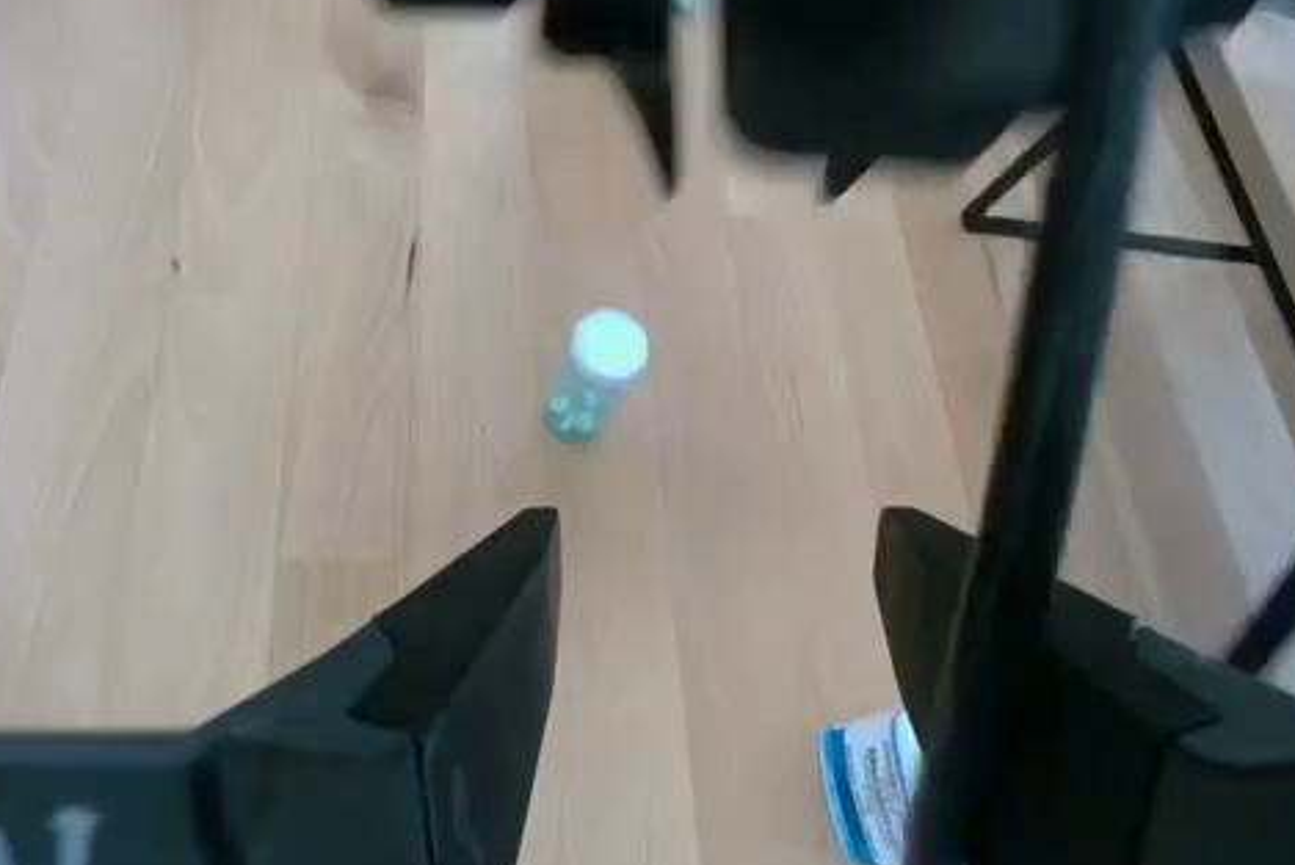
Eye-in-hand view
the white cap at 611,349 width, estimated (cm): 2.6
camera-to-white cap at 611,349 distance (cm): 30.2
